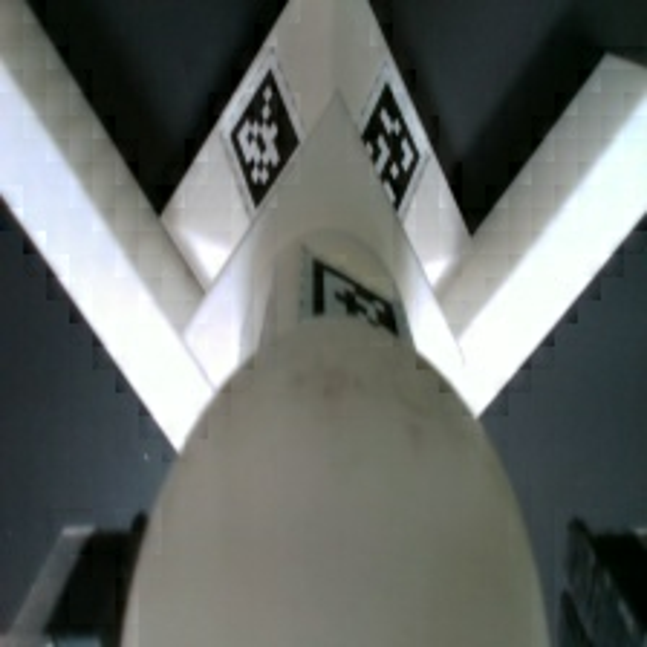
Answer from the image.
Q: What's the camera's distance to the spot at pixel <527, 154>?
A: The distance between the camera and the spot at pixel <527, 154> comes out to 18.1 cm.
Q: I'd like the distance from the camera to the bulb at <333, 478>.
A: The depth of the bulb at <333, 478> is 5.2 cm.
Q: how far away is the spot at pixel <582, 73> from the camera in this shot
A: From the lens, the spot at pixel <582, 73> is about 17.4 cm away.
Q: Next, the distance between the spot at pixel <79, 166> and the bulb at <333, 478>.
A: The spot at pixel <79, 166> and the bulb at <333, 478> sit about 13.0 cm from each other.
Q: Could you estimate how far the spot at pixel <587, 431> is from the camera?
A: From the viewpoint of this photo, the spot at pixel <587, 431> is 21.2 cm away.
